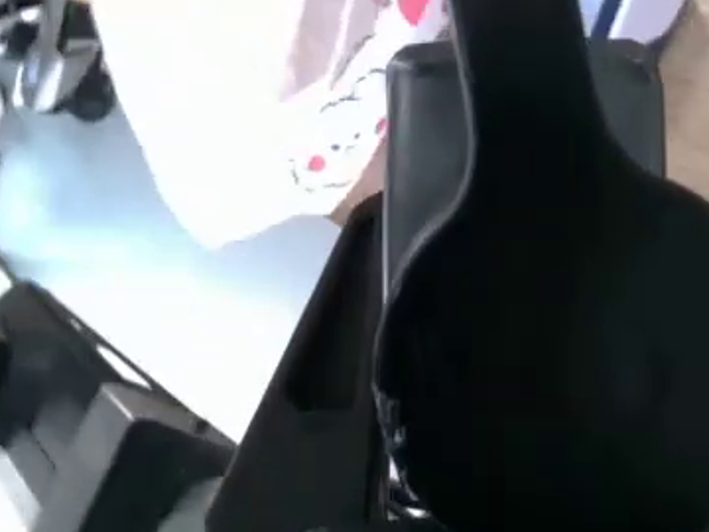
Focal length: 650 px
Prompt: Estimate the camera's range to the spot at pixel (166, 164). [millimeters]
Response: 458

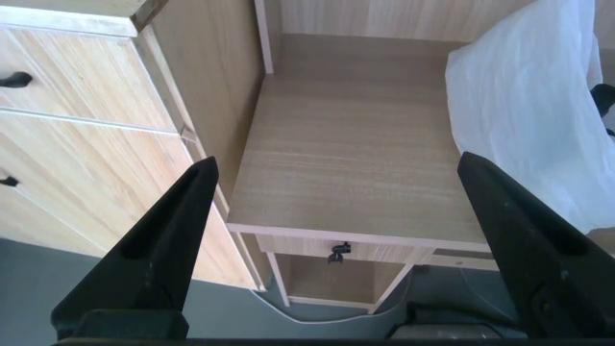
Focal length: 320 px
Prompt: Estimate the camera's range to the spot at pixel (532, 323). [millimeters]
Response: 89

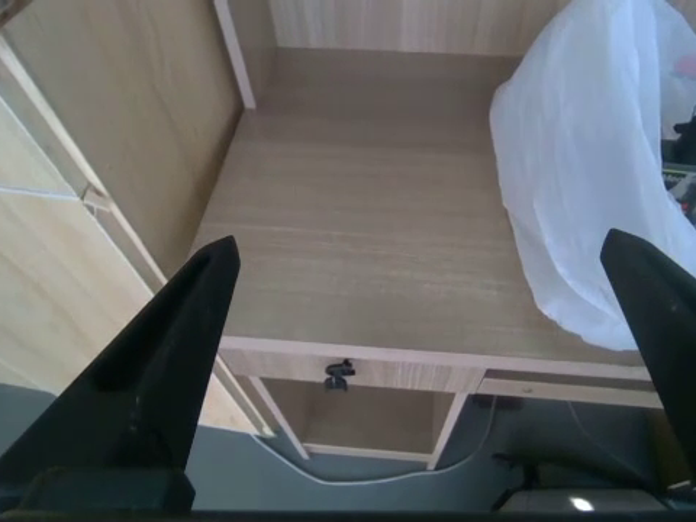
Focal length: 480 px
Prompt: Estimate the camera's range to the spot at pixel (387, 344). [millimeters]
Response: 439

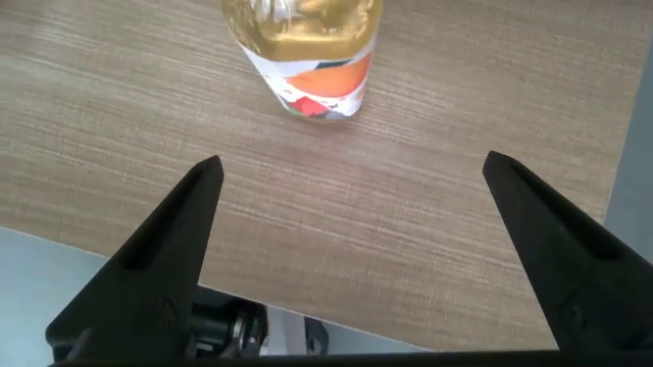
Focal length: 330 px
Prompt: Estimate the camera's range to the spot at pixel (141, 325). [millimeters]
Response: 66

